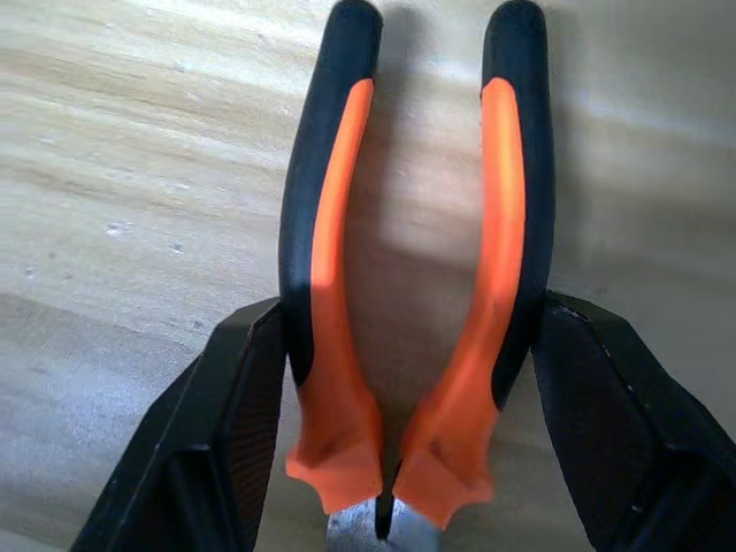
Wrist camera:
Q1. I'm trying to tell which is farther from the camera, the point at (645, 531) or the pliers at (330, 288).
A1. the pliers at (330, 288)

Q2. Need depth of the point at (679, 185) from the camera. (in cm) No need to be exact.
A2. 11 cm

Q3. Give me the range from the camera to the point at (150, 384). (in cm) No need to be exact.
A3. 11 cm

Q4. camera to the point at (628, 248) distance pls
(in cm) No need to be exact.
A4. 10 cm

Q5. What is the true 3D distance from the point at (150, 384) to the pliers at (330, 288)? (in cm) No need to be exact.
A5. 5 cm

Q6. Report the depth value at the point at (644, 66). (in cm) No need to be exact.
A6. 11 cm

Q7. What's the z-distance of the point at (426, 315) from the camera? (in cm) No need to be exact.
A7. 10 cm

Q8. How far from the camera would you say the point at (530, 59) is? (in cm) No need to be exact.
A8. 9 cm

